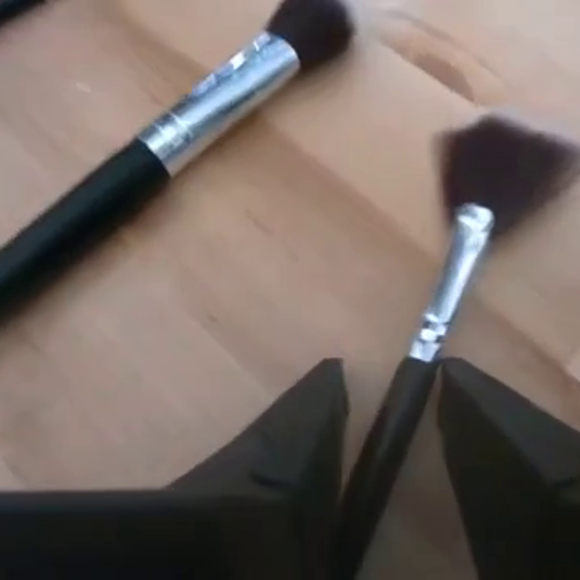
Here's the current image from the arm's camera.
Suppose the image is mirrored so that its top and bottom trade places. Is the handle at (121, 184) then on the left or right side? Left
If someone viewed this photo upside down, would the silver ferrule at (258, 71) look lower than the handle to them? Yes
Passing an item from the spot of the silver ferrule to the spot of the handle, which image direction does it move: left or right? Left
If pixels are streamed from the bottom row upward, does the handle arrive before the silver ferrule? Yes
